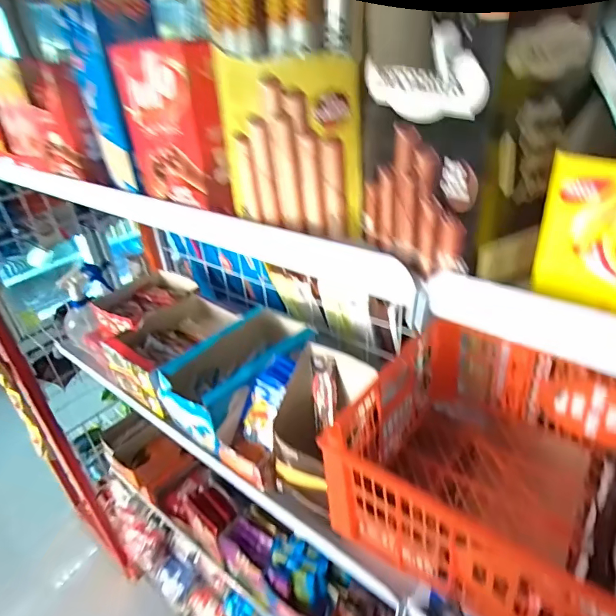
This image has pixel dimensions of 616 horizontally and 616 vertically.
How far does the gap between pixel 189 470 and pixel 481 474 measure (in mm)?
777

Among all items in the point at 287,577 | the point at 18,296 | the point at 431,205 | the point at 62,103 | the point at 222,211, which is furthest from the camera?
the point at 18,296

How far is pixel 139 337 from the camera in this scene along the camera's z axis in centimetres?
82.3

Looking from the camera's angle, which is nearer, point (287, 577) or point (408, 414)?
point (408, 414)

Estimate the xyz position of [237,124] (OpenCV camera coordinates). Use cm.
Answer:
(-5.3, -13.9, 34.0)

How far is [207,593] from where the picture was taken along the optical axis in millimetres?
1100

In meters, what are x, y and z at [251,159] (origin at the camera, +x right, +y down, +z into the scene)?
(-0.044, -0.116, 0.350)

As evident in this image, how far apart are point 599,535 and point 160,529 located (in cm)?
104.2

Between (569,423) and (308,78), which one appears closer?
(308,78)

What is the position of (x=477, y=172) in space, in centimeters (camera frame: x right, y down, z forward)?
(8.9, -7.1, 23.6)

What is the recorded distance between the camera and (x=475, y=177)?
237 millimetres

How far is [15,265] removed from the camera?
2.146m

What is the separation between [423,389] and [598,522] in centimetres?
23.4

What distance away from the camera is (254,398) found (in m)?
0.670

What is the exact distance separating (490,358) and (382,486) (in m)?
0.262

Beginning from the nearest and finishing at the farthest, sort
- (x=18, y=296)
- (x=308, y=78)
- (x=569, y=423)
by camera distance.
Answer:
1. (x=308, y=78)
2. (x=569, y=423)
3. (x=18, y=296)

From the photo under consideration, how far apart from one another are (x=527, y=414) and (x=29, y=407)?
1.113 metres

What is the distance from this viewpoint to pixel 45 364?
1010mm

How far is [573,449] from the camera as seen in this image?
0.565 metres

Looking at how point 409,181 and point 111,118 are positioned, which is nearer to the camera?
point 409,181

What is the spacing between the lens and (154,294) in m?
0.981

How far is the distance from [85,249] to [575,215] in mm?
2510

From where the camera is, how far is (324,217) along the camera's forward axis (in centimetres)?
35.9
